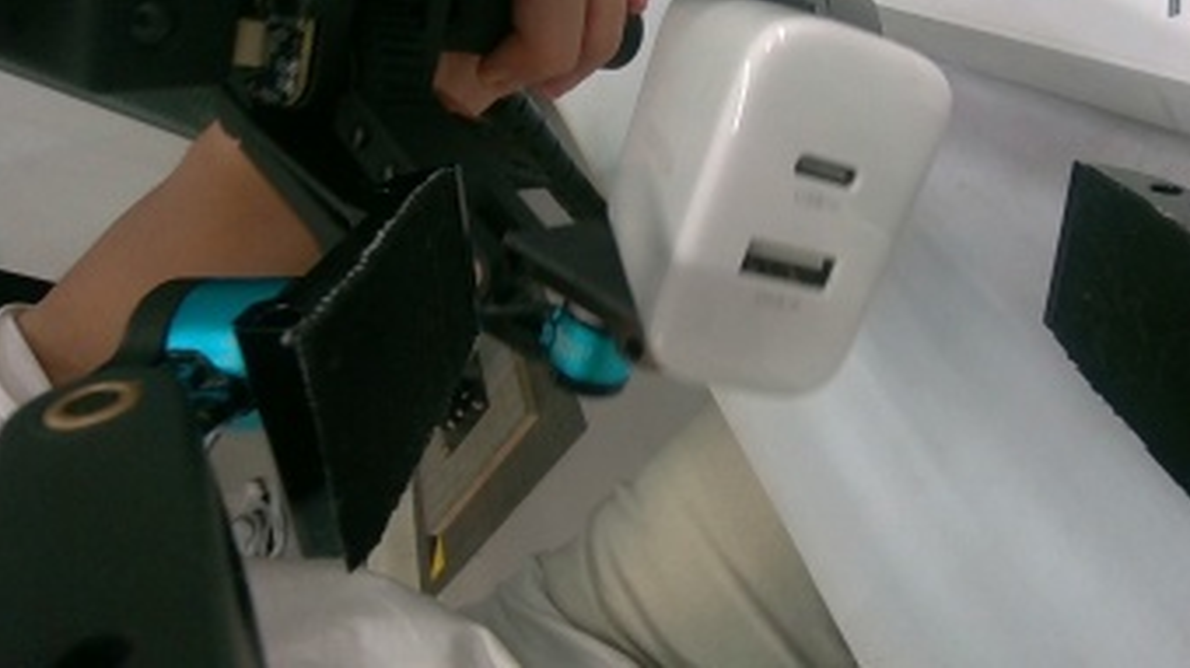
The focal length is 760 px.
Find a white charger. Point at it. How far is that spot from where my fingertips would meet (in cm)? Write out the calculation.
Where the fingertips would meet: pixel (762, 291), depth ≈ 11.2 cm
White charger: pixel (792, 110), depth ≈ 8.7 cm
Ahead = object depth - fingertip depth = 8.7 - 11.2 = -2.5 cm
Right of the fingertips ≈ 0.1 cm
Down from the fingertips ≈ -2.2 cm
Distance = sqrt(ahead^2 + right^2 + down^2) = sqrt((-2.5)^2 + 0.1^2 + (-2.2)^2) = 3.3 cm
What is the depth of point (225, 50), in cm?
14.1
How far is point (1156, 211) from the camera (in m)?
0.088
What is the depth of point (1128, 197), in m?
0.093
